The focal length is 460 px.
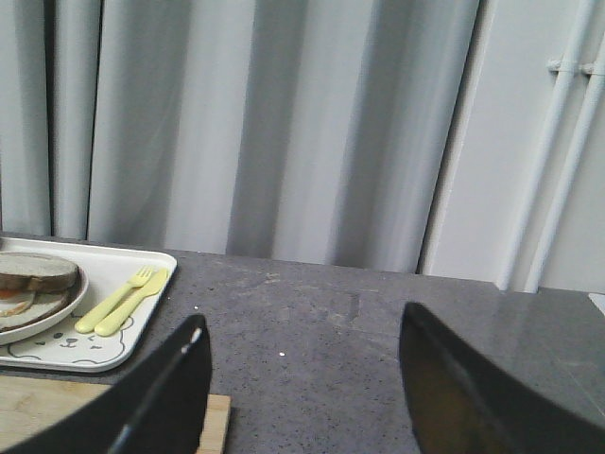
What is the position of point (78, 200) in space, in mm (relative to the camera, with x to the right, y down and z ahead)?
(-343, -25, 728)

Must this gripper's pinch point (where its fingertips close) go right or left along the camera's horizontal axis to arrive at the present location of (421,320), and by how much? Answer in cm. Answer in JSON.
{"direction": "right", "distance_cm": 2.4}

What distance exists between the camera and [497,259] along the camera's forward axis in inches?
30.10

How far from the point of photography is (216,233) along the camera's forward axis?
0.773 m

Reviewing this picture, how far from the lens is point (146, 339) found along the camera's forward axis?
0.525 metres

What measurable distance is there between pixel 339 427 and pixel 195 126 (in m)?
0.495

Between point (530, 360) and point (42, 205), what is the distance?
728mm

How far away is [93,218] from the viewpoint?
2.439ft

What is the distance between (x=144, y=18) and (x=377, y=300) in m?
0.520

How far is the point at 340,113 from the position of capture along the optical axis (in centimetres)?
70.2

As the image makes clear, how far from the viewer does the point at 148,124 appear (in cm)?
72.5

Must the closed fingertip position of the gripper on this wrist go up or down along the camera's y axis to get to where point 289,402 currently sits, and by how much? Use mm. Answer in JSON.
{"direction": "down", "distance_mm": 151}

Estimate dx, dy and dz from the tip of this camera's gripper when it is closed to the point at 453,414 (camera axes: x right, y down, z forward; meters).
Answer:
(0.023, 0.002, -0.037)

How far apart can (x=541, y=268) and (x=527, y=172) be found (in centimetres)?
15.6

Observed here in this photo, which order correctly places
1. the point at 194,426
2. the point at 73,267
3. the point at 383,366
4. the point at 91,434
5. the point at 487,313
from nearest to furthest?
the point at 91,434 → the point at 194,426 → the point at 383,366 → the point at 73,267 → the point at 487,313

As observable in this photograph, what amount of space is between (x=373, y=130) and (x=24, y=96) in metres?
0.507

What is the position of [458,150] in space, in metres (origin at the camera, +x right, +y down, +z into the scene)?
(0.239, -0.099, 0.707)

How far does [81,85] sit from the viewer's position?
2.193ft

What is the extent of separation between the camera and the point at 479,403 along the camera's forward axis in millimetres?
71

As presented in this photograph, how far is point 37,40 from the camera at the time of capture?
651 mm

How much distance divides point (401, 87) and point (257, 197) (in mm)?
284

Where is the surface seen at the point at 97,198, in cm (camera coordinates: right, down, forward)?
(-31.4, -2.8, 73.0)

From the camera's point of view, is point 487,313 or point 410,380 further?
point 487,313

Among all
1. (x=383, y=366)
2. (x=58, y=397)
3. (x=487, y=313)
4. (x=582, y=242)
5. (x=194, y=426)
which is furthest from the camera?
(x=582, y=242)

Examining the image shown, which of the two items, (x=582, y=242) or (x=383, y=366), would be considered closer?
(x=383, y=366)

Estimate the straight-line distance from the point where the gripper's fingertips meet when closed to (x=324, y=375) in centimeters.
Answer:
41.2

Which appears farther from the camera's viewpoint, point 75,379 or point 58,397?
point 75,379
